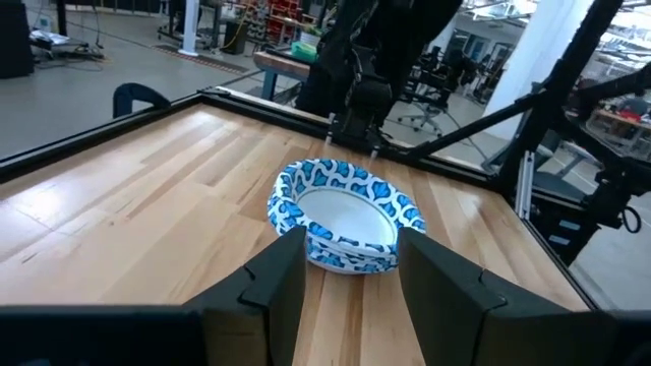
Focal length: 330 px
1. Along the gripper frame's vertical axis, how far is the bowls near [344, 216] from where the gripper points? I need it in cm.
down: 13.1 cm
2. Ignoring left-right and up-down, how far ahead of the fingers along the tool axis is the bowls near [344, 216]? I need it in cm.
30.1 cm
